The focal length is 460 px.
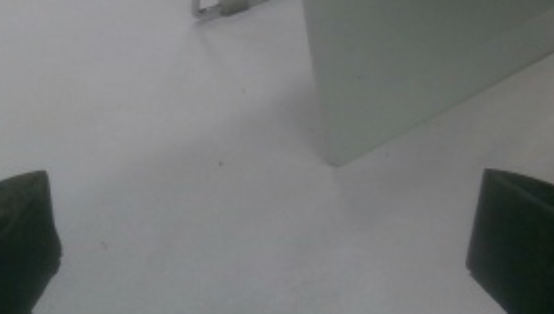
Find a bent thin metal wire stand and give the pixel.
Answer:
(236, 5)

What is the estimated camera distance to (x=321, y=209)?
0.18 meters

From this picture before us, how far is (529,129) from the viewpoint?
0.747ft

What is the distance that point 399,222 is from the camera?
0.603 ft

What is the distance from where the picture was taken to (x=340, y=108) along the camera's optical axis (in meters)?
0.20

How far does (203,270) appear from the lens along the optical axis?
16.2 cm

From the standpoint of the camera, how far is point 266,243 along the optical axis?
0.564ft

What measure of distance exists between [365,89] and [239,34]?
0.11m

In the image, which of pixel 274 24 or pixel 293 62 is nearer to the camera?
pixel 293 62

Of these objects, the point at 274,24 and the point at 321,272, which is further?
the point at 274,24

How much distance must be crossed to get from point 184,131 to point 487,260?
0.15 meters

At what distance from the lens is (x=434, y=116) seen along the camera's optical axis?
0.23 meters

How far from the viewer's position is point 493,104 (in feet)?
0.79

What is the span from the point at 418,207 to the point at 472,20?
0.324 feet

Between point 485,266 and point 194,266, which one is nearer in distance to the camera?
point 485,266

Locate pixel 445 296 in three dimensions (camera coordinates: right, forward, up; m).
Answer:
(0.056, 0.163, -0.047)

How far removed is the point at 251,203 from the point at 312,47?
0.214 feet

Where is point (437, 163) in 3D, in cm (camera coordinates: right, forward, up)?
(6.8, 20.8, -0.3)
